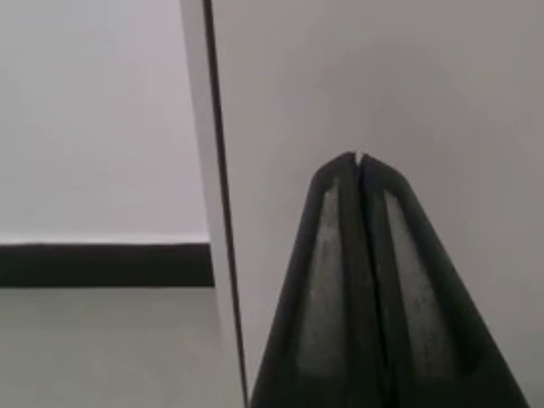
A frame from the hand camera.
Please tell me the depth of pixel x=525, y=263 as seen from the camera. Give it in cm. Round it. 42 cm.
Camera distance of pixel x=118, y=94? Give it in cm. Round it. 69 cm.
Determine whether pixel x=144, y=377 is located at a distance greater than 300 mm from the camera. Yep
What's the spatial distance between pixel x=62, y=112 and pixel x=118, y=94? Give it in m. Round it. It's about 0.07 m.
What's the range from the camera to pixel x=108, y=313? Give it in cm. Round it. Maybe 85 cm.
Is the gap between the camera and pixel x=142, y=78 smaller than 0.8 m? Yep
